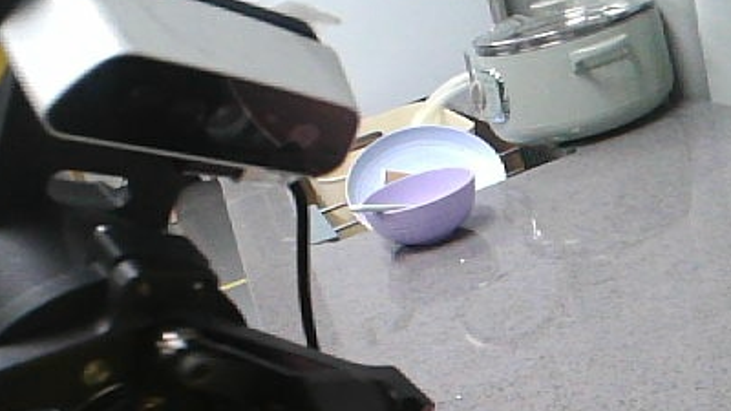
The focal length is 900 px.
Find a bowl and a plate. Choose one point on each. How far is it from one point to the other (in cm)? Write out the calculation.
Bowl: at (441, 209), depth ≈ 93.9 cm
Plate: at (417, 148), depth ≈ 121.3 cm
Offset in the image plane ≈ 11.1 cm
Depth offset = 121.3 - 93.9 = 27.4 cm
Straight-line distance = √(offset in the image plane² + depth offset²) = √(11.1² + 27.4²) = 29.6 cm
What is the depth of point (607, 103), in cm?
111.0
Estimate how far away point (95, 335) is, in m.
0.176
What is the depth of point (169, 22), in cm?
17.5
